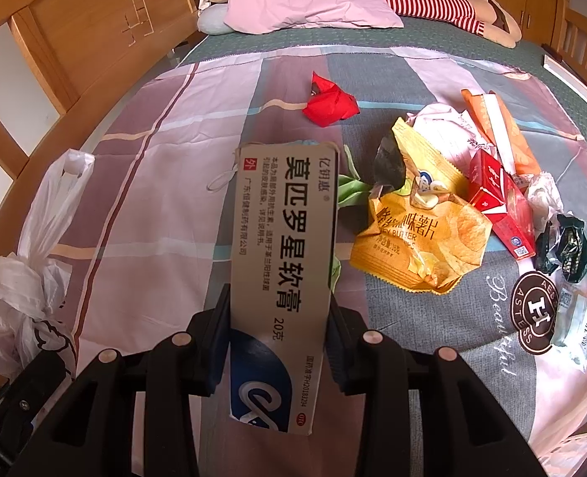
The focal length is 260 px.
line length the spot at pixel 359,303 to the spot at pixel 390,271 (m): 0.037
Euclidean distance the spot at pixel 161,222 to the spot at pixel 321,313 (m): 0.206
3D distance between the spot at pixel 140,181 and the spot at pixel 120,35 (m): 0.405
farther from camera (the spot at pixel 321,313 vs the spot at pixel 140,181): spot at pixel 140,181
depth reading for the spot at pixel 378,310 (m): 0.177
